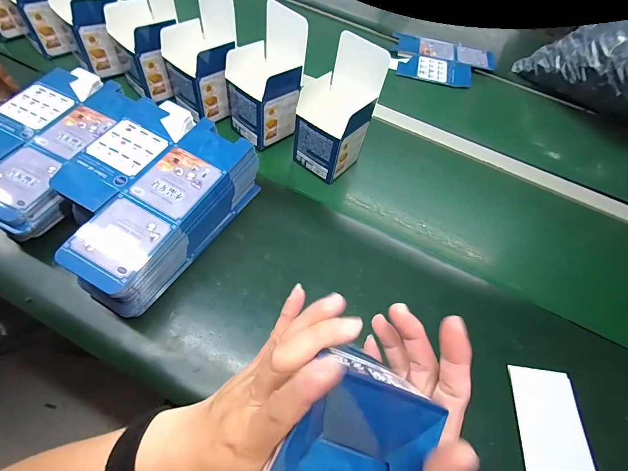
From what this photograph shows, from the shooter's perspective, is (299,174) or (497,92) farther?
(497,92)

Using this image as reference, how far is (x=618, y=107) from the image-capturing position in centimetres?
62.6

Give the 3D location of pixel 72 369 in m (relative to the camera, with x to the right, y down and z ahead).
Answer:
(-0.683, 0.379, 0.909)

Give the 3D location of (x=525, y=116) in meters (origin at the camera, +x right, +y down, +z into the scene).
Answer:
(0.482, -0.270, 0.732)

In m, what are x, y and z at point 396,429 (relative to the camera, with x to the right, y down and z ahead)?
(0.046, 0.109, 0.180)

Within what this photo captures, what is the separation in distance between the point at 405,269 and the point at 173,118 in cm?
37.2

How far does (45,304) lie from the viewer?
374mm

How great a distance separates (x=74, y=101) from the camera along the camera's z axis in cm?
44.7

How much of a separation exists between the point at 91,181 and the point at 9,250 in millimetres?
164

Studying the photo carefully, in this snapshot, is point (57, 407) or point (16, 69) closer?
point (16, 69)

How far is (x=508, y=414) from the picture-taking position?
367 millimetres

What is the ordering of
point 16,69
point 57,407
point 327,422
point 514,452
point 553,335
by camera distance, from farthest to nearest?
point 57,407
point 16,69
point 553,335
point 514,452
point 327,422

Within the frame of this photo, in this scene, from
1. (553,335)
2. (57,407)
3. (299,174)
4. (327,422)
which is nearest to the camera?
(327,422)

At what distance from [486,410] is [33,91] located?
71.3 cm

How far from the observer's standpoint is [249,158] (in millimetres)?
424

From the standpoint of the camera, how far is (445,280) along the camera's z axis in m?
0.43

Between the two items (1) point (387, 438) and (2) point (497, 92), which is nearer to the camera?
(1) point (387, 438)

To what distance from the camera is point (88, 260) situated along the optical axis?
0.32 m

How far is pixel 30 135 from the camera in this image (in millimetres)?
414

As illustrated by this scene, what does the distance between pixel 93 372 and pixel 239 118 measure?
0.87m

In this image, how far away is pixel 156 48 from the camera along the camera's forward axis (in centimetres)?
50.1

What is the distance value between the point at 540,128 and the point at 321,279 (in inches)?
27.46

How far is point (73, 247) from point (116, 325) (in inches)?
4.12
